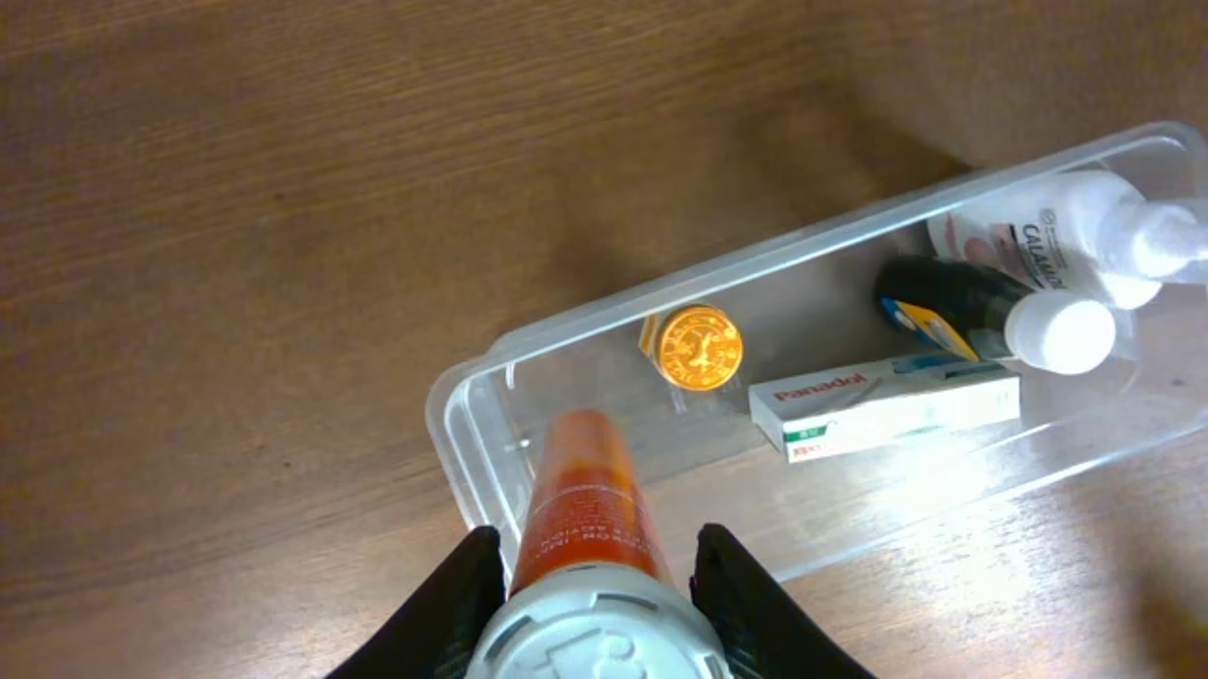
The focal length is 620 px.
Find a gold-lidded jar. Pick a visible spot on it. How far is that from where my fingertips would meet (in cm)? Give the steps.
Where the fingertips would meet: pixel (599, 558), depth: about 9.5 cm
Gold-lidded jar: pixel (689, 342), depth: about 27.8 cm
Ahead = object depth - fingertip depth = 27.8 - 9.5 = 18.3 cm
Right of the fingertips: about 3.9 cm
Down from the fingertips: about -3.3 cm
Straight-line distance = sqrt(ahead^2 + right^2 + down^2) = sqrt(18.3^2 + 3.9^2 + (-3.3)^2) = 19.0 cm
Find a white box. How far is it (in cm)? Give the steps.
Position in the image: (837, 412)
Edge pixels: (759, 426), (1019, 377)
Apparent size = sqrt((1019 - 759)^2 + (426 - 377)^2) = 265 px
Real size: about 12.5 cm
Depth = focal length * real size / apparent size = 620 * 12.5 / 265 = 29.2 cm
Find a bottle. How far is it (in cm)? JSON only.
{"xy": [991, 319], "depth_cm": 25.1}
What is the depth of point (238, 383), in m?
0.323
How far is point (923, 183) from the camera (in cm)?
33.0
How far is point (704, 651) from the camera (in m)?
0.074
